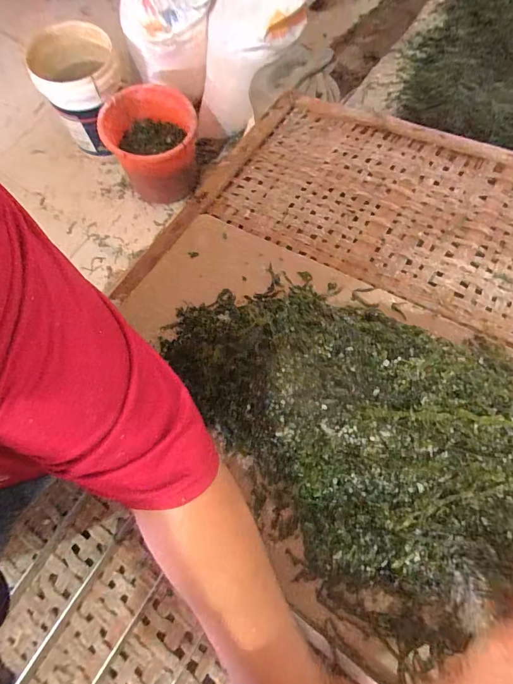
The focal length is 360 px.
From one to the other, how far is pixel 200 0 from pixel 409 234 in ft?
3.90

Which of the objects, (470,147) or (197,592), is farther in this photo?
(470,147)

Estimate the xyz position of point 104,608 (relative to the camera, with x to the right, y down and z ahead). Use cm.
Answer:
(-15.9, 27.9, 38.3)

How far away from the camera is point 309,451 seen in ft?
1.19

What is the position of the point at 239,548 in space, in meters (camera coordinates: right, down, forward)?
(-0.013, 0.158, 0.280)

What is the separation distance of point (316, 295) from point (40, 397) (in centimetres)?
35.3

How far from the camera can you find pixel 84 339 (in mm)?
215

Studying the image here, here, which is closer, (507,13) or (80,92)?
(507,13)

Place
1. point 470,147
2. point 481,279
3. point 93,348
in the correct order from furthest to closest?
point 470,147
point 481,279
point 93,348

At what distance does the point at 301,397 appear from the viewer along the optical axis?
1.167 feet

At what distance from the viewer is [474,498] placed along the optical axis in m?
0.30

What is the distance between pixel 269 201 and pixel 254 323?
0.24m

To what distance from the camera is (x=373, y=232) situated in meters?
0.52

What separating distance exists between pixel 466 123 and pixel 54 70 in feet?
4.40

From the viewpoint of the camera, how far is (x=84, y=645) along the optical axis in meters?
0.37

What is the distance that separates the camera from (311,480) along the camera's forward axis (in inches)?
14.75

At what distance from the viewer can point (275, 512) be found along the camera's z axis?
1.255 ft

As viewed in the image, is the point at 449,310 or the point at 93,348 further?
the point at 449,310

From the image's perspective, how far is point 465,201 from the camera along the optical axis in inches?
20.89

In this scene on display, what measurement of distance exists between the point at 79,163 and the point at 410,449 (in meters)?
1.67

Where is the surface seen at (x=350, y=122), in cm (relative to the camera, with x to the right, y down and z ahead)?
(15.9, -37.3, 61.9)

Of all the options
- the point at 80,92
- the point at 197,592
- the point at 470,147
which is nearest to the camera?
the point at 197,592

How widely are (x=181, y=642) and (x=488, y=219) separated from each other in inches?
24.94
